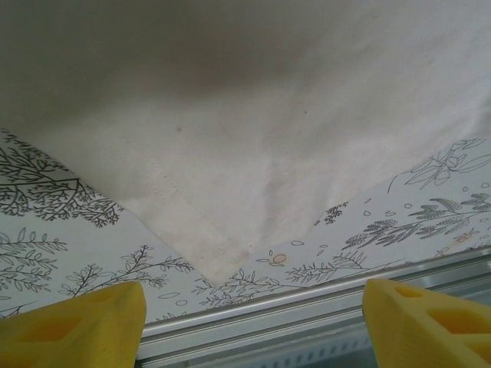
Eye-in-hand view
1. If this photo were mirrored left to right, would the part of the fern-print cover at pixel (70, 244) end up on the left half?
No
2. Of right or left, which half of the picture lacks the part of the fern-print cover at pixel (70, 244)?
Right
